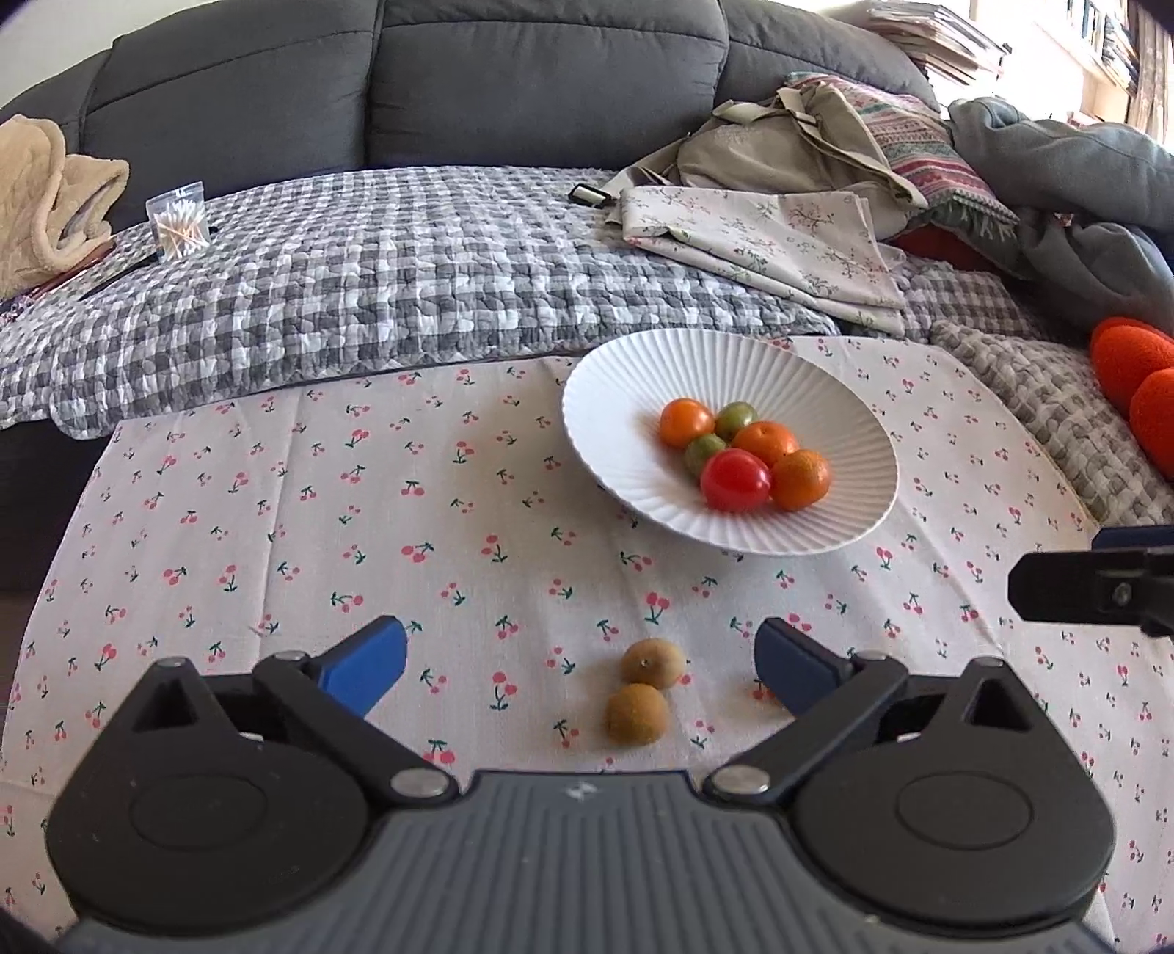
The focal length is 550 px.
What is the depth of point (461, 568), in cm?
28.3
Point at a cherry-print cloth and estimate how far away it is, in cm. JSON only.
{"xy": [230, 534], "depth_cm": 28.3}
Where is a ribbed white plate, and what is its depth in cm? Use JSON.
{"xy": [617, 392], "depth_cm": 35.7}
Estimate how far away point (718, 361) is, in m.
0.39
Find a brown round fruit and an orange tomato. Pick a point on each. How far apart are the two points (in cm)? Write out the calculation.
Brown round fruit: pixel (650, 660), depth ~ 23.0 cm
Orange tomato: pixel (687, 419), depth ~ 33.5 cm
Difference across the image ~ 12.5 cm
Depth difference = 33.5 - 23.0 = 10.5 cm
Total distance = sqrt(difference across the image**2 + depth difference**2) = sqrt(12.5**2 + 10.5**2) = 16.3 cm
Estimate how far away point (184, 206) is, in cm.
42.1
